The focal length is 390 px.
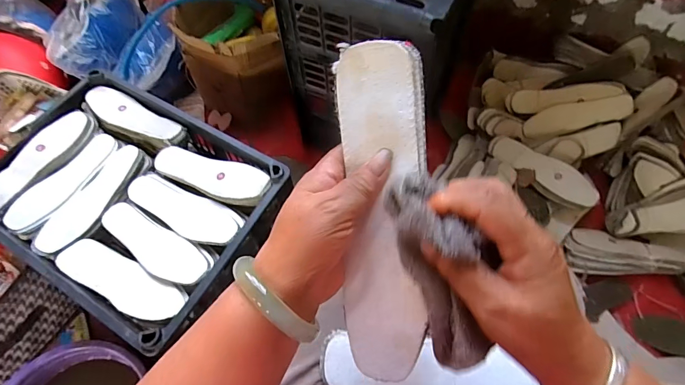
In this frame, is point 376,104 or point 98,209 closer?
point 376,104

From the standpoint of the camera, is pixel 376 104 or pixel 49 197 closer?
pixel 376 104

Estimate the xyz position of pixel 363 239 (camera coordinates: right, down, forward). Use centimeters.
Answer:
(1.5, 3.4, 27.9)

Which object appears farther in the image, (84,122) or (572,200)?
(572,200)

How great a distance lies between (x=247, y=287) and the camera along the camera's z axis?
251mm

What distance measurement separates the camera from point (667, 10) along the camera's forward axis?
2.851ft

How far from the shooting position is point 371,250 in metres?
0.277

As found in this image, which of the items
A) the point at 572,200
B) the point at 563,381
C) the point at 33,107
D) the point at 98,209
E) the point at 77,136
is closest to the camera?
the point at 563,381

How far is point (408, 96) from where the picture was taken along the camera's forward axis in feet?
0.857

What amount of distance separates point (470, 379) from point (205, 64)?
82.5 centimetres

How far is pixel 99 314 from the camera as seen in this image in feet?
1.841

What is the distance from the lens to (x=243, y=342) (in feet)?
0.796

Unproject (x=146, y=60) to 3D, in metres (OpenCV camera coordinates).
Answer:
(-0.470, -0.316, 0.939)

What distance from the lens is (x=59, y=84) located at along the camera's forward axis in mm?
1018

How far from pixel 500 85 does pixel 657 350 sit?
668mm

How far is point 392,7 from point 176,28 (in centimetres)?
52.8

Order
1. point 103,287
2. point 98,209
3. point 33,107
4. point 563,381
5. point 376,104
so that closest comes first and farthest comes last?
1. point 563,381
2. point 376,104
3. point 103,287
4. point 98,209
5. point 33,107

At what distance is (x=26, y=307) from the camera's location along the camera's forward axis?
0.723m

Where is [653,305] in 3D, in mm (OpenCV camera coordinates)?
(643, 233, 810)

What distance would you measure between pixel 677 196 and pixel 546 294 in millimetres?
895

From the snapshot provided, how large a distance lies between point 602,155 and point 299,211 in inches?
37.26

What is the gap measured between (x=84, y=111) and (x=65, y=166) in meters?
0.117

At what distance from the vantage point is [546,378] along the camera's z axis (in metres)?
0.221
